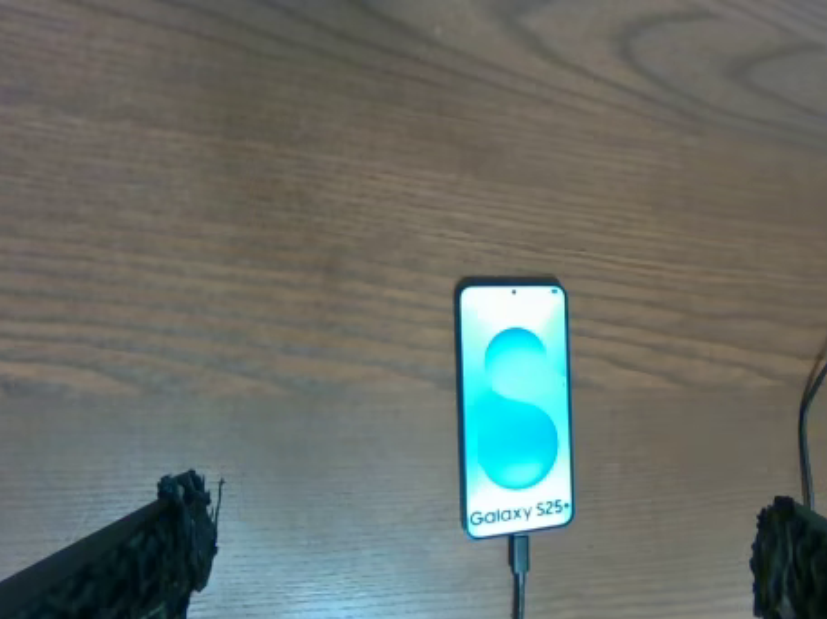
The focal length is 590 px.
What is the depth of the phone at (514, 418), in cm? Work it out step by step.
True size ≈ 16.0 cm
Endpoints: (509, 278), (519, 531)
Size in the image = sqrt((519 - 509)^2 + (531 - 278)^2) = 253 px
Distance = focal length * true size / size in the image = 590 * 16.0 / 253 = 37.3 cm
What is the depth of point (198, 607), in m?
0.311
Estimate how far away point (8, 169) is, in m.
0.288
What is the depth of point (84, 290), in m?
0.298
